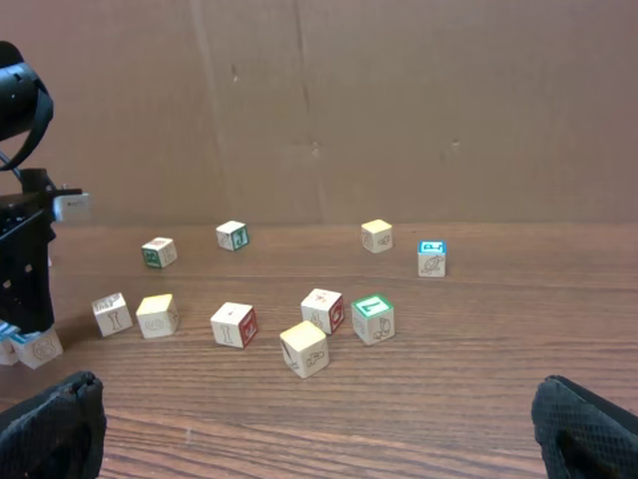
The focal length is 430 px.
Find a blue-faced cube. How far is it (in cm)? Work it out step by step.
Position in the image: (431, 248)
Endpoints: (431, 241), (431, 276)
Span in pixels = 276 − 241 = 35 px
Real span ≈ 3.9 cm
Distance = focal length × real span ÷ span in pixels = 430 × 3.9 ÷ 35 = 47.9 cm
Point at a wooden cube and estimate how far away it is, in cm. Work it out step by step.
Position in the image: (303, 338)
Endpoints: (293, 328), (317, 371)
Span in pixels = √((317 − 293)² + (371 − 328)²) = 49 px
Real span ≈ 4.1 cm
Distance = focal length × real span ÷ span in pixels = 430 × 4.1 ÷ 49 = 36.0 cm
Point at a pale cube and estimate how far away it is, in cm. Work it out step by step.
Position in the image: (156, 310)
Endpoints: (152, 297), (163, 335)
Span in pixels = √((163 − 152)² + (335 − 297)²) = 40 px
Real span ≈ 4.0 cm
Distance = focal length × real span ÷ span in pixels = 430 × 4.0 ÷ 40 = 43.0 cm
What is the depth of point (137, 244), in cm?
65.9
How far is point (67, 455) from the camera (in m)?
0.081
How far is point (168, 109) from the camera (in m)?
0.640
